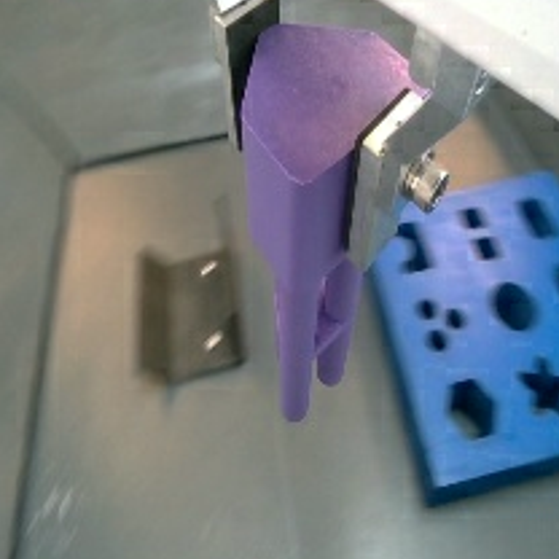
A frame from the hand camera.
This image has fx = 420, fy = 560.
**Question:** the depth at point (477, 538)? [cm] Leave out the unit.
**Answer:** 36.0

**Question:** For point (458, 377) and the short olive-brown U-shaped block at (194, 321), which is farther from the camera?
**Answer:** short olive-brown U-shaped block at (194, 321)

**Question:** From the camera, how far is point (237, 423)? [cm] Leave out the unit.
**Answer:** 42.5

